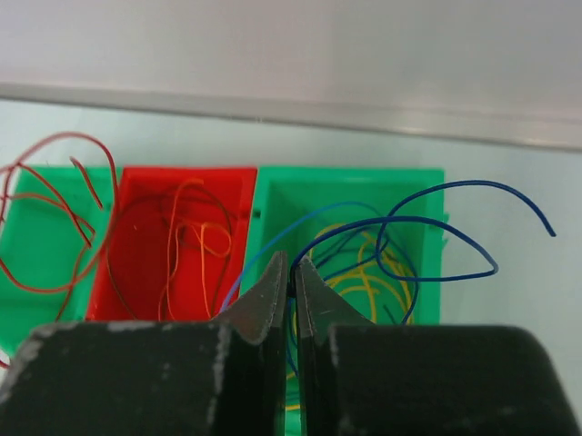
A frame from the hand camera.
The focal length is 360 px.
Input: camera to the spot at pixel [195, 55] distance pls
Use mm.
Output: 326 mm
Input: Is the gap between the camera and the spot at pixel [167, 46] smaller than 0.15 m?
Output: nope
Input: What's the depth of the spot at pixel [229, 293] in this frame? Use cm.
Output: 22.6 cm
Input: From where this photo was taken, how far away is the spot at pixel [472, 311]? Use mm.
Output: 254 mm
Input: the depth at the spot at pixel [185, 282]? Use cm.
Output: 32.7 cm
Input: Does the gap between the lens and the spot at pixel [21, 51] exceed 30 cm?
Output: yep
